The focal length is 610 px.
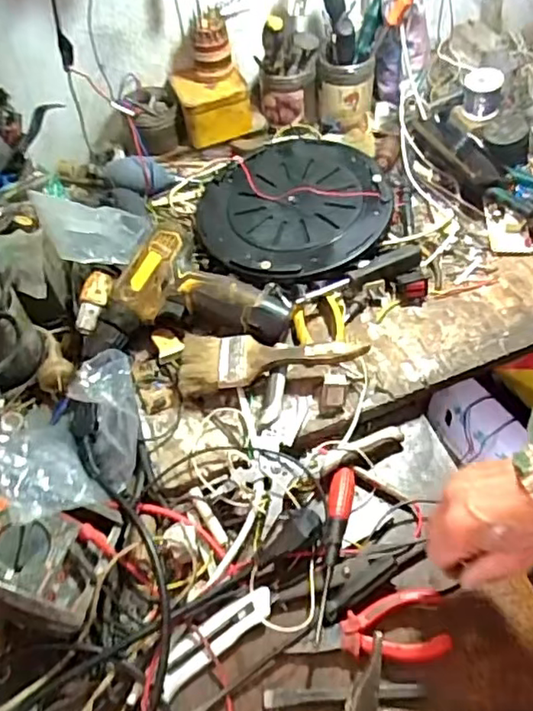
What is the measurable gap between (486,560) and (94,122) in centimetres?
81.3

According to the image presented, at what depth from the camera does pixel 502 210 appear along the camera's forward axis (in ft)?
2.531

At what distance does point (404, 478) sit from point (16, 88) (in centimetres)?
72.8

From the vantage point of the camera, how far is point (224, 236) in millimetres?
770

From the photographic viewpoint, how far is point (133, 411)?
592 mm

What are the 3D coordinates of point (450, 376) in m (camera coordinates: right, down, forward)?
(0.197, 0.023, 0.652)

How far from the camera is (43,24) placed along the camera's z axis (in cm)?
79.9

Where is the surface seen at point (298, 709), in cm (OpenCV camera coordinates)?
(2.6, 28.4, 49.2)

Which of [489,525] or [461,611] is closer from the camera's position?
[489,525]

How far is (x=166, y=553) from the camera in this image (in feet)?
1.838

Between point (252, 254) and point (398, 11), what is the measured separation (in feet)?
1.436

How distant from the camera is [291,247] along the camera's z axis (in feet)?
2.425

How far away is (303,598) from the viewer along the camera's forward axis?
54.0 cm

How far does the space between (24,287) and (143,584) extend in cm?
35.9

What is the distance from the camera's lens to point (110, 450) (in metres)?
0.605

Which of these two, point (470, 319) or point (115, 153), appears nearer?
point (470, 319)

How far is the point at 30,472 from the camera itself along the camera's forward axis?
20.56 inches

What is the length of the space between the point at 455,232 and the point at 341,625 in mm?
495

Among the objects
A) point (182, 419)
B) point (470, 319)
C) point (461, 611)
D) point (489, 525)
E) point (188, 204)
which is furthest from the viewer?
point (188, 204)

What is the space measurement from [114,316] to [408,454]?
347 millimetres

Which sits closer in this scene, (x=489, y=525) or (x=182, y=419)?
(x=489, y=525)

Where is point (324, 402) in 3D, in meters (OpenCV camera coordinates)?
(0.060, 0.049, 0.633)

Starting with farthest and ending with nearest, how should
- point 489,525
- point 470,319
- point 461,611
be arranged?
point 470,319
point 461,611
point 489,525
